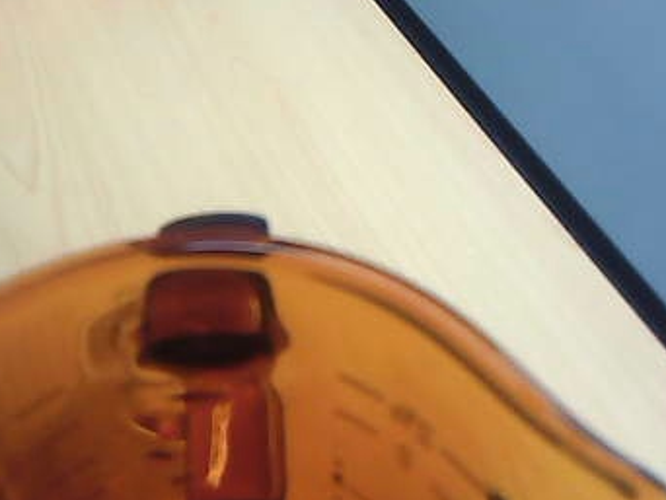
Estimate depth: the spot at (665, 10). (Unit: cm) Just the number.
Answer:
189.9
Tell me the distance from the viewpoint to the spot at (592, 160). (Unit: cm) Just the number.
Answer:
211.9
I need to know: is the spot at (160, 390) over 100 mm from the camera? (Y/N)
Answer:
N
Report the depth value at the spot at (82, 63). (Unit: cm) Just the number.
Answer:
60.0
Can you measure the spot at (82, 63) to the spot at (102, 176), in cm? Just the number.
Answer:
11.6
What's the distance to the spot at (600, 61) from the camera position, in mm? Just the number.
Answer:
2062
